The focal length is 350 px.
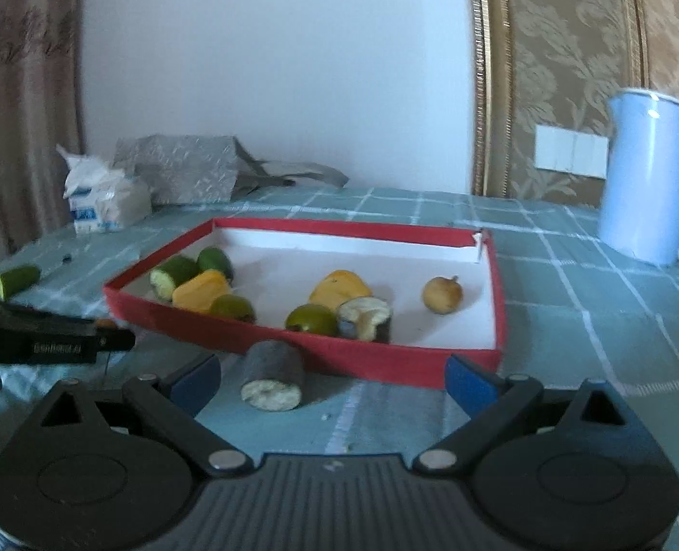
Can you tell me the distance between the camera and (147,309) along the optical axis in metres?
0.255

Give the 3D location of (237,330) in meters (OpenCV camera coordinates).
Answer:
(-0.067, 0.036, 0.228)

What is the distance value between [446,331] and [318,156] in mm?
685

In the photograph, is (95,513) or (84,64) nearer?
(95,513)

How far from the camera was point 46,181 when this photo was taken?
85.8cm

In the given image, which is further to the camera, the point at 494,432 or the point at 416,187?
the point at 416,187

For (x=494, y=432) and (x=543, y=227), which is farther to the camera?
(x=543, y=227)

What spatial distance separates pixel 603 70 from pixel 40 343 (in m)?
0.915

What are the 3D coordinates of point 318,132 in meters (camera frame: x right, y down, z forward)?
(-0.049, -0.343, 0.815)

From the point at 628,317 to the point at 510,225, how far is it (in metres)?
0.249

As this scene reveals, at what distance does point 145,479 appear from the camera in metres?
0.046

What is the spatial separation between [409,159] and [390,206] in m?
0.291

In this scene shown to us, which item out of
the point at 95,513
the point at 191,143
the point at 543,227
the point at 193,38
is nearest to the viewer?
the point at 95,513

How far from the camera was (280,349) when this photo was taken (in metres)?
0.201

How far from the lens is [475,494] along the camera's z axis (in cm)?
4.7

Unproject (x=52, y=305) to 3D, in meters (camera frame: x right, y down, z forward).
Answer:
(-0.315, 0.035, 0.301)

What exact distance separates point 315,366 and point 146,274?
8.32 inches

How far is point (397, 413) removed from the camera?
19.3 cm

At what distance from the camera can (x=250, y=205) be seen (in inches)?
22.86

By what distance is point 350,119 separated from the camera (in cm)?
78.4

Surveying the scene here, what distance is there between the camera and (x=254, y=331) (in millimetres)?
223

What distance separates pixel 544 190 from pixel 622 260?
0.331m

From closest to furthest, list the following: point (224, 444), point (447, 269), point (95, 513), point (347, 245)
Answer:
point (95, 513), point (224, 444), point (447, 269), point (347, 245)
